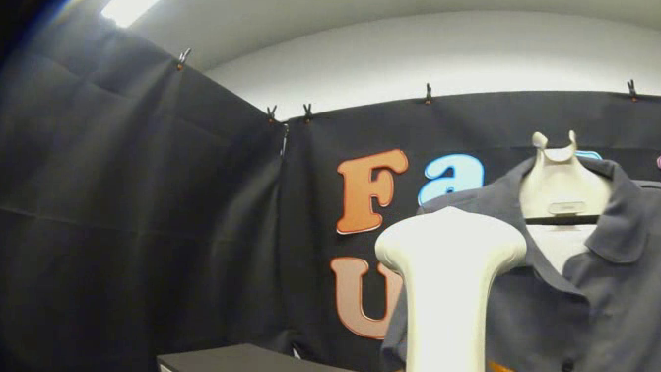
I'd like to know how much farther pixel (183, 263) is than the shirt at pixel (620, 311) from where the camera is. I need it in meters. Just the number. 0.804
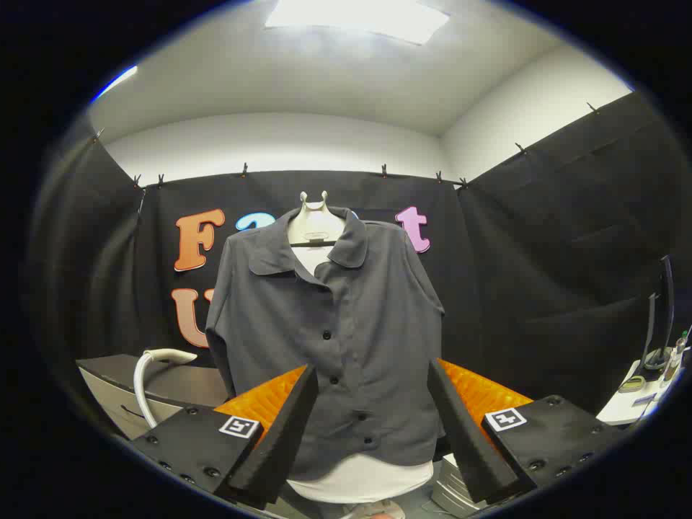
I'd like to know how much farther the white mannequin at pixel (314, 220) is than the grey shirt at pixel (336, 346) from where the camera is. I need it in meters. Just the number. 0.123
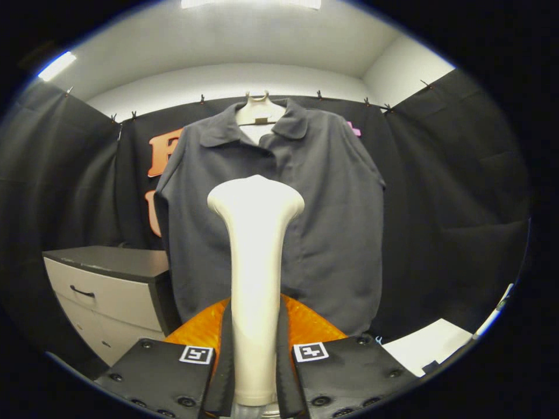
I'd like to know how much farther the grey-topped cabinet at pixel (112, 291) is than pixel (213, 322) from where the camera is. I need it in meters. Just the number. 0.188
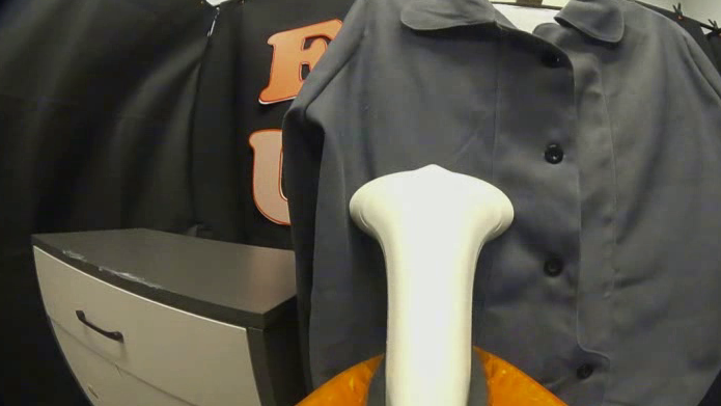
I'd like to know how much farther the grey jacket at pixel (585, 192) is than the white garment steamer at pixel (430, 327) from where the camera is. I need it in meters. Just the number. 0.103
